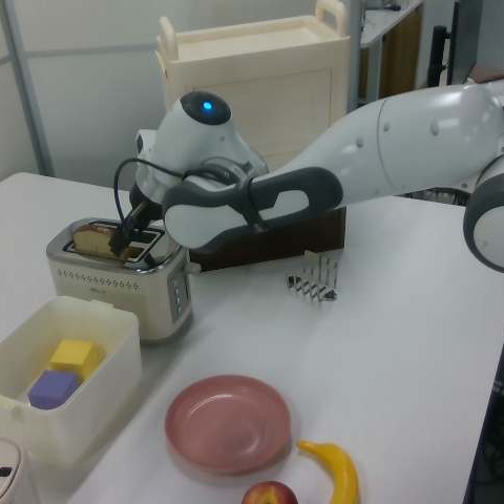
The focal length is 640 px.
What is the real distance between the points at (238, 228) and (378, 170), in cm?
18.6
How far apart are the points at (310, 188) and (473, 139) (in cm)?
17.5
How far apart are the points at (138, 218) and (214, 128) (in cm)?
24.0
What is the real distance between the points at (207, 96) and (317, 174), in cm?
23.7
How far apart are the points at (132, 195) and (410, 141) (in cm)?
47.0
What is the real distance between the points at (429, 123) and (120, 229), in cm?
51.7
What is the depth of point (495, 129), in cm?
64.2
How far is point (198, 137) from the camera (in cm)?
84.8
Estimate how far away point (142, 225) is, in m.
1.05
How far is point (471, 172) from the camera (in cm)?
66.8
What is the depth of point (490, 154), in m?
0.65
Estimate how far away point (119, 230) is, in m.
1.01
